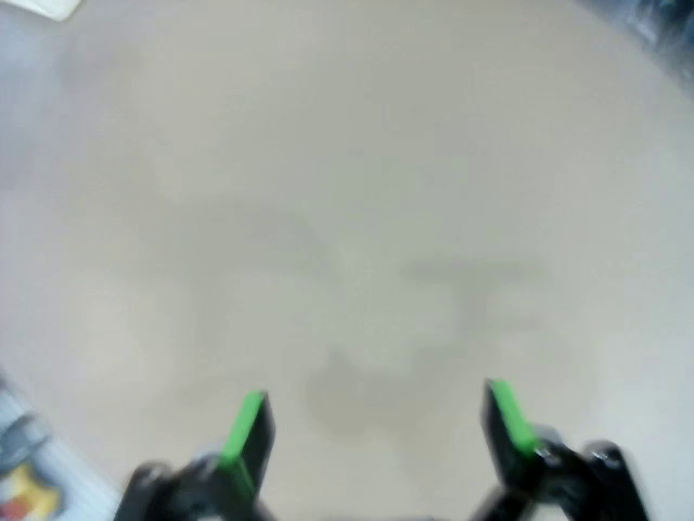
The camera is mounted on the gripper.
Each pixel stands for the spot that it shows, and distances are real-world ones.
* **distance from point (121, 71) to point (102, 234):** 0.141 metres.
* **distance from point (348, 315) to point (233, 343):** 0.082 metres.
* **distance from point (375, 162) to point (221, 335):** 0.155 metres.
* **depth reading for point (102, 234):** 0.268 metres.
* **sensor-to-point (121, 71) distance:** 0.263 metres.
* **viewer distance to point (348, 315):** 0.244 metres.
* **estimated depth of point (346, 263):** 0.243 metres.
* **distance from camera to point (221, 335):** 0.257 metres.
